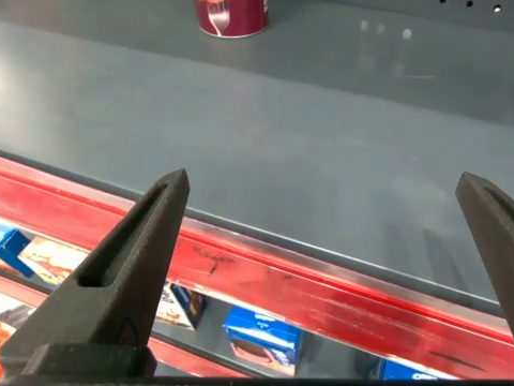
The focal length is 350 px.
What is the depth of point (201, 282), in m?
0.214
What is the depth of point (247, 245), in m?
0.202
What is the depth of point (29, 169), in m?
0.237
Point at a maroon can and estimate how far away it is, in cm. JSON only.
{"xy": [231, 17], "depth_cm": 34.2}
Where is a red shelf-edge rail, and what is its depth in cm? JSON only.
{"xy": [410, 327], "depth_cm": 18.7}
